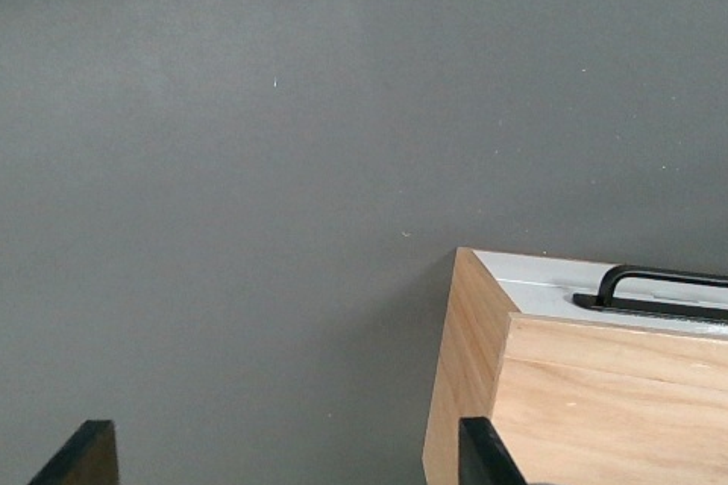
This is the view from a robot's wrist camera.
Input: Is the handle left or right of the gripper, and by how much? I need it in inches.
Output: right 9.3
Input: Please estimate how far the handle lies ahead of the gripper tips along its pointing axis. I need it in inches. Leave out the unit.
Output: 11.4
